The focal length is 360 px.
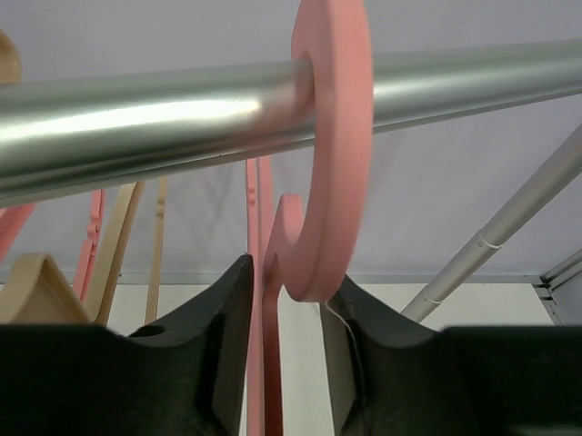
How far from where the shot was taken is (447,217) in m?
0.57

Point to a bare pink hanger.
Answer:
(340, 136)

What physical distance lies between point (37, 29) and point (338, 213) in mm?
361

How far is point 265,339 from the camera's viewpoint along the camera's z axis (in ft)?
0.40

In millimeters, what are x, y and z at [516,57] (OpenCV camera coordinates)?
(68, -50, 107)

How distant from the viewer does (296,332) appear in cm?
58.4

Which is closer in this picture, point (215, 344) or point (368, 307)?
point (215, 344)

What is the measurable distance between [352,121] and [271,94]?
26 mm

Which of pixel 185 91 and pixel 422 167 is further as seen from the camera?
pixel 422 167

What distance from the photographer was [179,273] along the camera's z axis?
61.6 cm

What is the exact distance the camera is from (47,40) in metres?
0.31

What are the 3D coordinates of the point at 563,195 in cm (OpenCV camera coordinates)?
(43.3, -4.1, 55.9)

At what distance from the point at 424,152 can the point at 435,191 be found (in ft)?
0.28

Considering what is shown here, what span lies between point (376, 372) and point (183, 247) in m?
0.55

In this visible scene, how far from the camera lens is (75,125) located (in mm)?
68

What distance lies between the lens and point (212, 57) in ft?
1.09

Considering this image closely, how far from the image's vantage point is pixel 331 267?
0.247 ft

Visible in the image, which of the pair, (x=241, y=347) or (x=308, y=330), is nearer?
(x=241, y=347)
